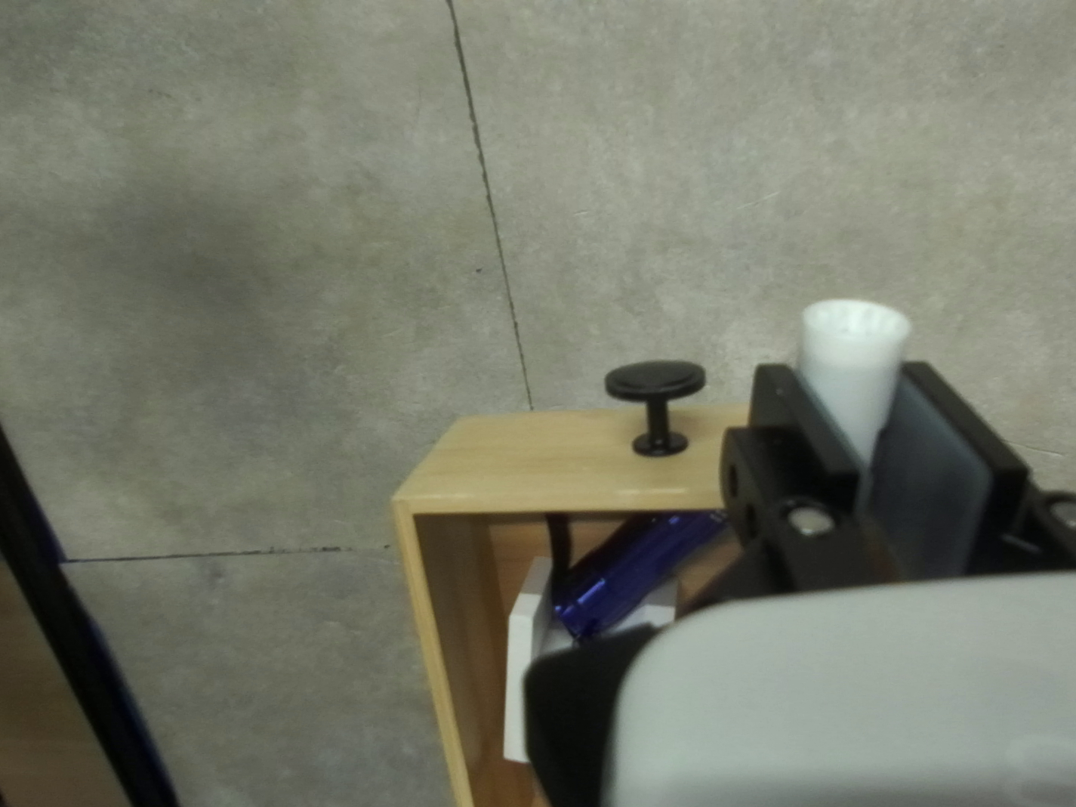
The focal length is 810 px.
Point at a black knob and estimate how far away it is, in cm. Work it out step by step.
Location: (659, 381)
Edges: (655, 361), (655, 456)
Apparent size = 456 - 361 = 95 px
Physical size ~ 2.9 cm
Depth = focal length * physical size / apparent size = 810 * 2.9 / 95 = 24.7 cm
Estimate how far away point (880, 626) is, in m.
0.079
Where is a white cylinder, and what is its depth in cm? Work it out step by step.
Location: (855, 329)
Edges: (797, 365), (894, 390)
Apparent size = sqrt((894 - 797)**2 + (390 - 365)**2) = 100 px
Physical size ~ 1.8 cm
Depth = focal length * physical size / apparent size = 810 * 1.8 / 100 = 14.6 cm
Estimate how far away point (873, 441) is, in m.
0.153
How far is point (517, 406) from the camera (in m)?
0.392
